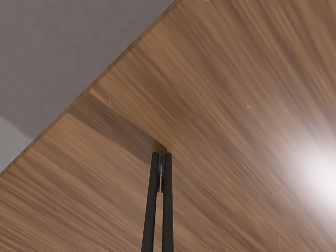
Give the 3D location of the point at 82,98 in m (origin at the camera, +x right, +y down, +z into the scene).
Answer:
(-0.042, -0.013, 0.111)

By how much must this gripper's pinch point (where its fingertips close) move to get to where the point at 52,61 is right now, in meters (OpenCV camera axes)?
(-0.438, -0.266, 0.741)

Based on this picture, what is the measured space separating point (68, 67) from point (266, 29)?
0.91m

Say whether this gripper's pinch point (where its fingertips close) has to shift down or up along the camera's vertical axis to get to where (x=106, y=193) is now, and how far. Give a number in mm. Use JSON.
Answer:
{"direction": "down", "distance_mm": 22}

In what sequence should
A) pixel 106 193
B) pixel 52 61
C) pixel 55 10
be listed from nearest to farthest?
pixel 106 193
pixel 55 10
pixel 52 61

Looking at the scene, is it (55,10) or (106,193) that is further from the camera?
(55,10)

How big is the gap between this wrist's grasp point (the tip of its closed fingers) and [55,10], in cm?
87.7

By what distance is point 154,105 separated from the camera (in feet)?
0.37

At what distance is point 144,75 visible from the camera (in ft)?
0.35

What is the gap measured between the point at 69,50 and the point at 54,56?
0.06 meters

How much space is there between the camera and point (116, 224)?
152 mm

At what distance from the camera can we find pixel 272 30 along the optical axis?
9.8cm

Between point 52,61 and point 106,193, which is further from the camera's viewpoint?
point 52,61

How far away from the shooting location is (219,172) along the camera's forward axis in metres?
0.13

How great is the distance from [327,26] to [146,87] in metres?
0.08

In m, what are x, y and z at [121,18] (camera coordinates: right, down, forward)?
(-0.164, -0.383, 0.800)

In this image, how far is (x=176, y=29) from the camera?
9.7cm

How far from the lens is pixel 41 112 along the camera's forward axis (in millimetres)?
962

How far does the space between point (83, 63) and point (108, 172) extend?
83.8 centimetres

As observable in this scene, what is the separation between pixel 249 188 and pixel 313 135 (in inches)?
1.82

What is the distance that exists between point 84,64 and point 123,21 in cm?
22.4

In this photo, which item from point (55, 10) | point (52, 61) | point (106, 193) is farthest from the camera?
point (52, 61)

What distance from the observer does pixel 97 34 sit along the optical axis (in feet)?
2.71

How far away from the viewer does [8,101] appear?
94.0cm

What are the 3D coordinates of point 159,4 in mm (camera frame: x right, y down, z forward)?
(-28, -419, 782)
